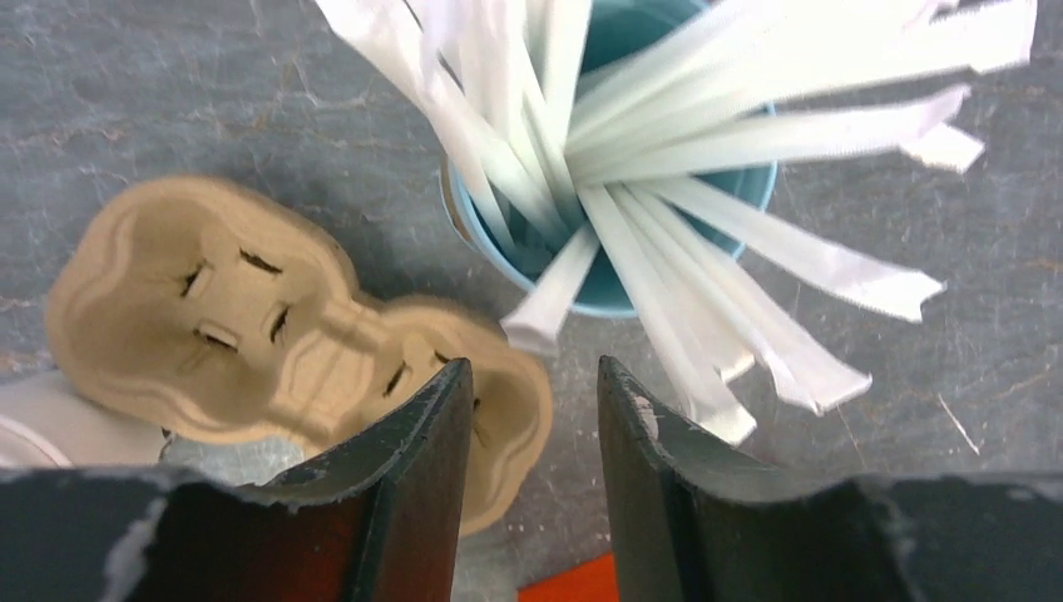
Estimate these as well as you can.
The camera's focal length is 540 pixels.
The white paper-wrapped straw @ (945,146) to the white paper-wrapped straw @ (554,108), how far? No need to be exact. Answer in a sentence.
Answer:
I get 11 cm.
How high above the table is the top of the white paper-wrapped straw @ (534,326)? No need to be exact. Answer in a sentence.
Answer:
It reaches 19 cm.
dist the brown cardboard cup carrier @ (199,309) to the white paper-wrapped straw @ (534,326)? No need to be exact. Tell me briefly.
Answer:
Around 21 cm, point to point.
